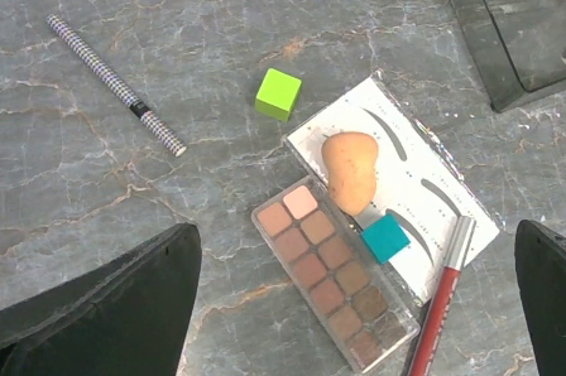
Q1. Sweeping your eyes right to left across the picture, which one do you see second, the brown palette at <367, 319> or the green cube at <277, 95>?
A1. The green cube.

Q2. Assuming the lens faces north, is the green cube at <277, 95> east or west of the brown palette?
A2. West.

